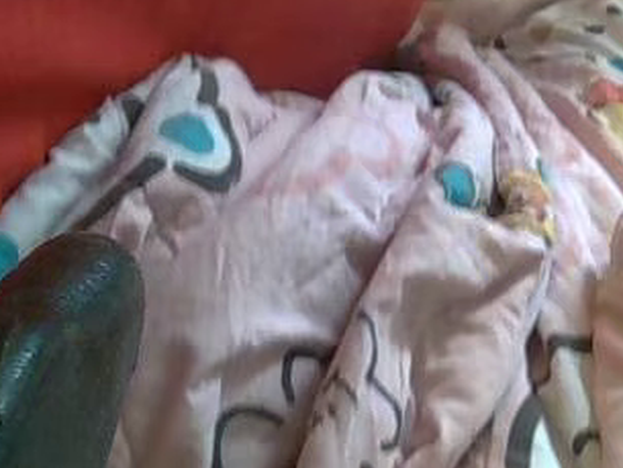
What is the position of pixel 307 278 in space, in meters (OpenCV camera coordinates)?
(-0.002, 0.020, 0.365)

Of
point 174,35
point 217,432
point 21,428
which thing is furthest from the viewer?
point 174,35

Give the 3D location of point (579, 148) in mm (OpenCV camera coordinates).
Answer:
(187, -60, 568)

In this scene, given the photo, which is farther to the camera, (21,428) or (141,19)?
(141,19)

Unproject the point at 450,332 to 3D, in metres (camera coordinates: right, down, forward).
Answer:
(0.064, 0.046, 0.379)

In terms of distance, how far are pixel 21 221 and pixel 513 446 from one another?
0.231 meters

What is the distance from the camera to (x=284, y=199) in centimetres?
38.6

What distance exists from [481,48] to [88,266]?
0.770 meters

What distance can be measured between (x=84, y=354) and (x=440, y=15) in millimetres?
837

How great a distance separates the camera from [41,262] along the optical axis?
3.57 inches

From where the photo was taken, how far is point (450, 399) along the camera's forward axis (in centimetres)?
36.3

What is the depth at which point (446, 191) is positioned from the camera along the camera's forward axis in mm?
420

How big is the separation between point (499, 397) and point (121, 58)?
237mm

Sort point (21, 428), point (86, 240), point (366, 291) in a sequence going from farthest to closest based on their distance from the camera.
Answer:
1. point (366, 291)
2. point (86, 240)
3. point (21, 428)

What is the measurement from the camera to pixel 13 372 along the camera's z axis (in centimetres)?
6.9

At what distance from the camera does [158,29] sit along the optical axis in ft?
1.332

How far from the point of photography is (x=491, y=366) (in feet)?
1.244

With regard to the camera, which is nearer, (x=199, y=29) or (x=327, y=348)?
(x=327, y=348)

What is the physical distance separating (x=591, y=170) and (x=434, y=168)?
6.15 inches

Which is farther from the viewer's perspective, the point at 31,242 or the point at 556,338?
the point at 556,338

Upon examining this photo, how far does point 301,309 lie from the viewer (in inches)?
14.09

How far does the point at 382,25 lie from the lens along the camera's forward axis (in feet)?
2.278

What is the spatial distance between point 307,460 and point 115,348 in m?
0.243
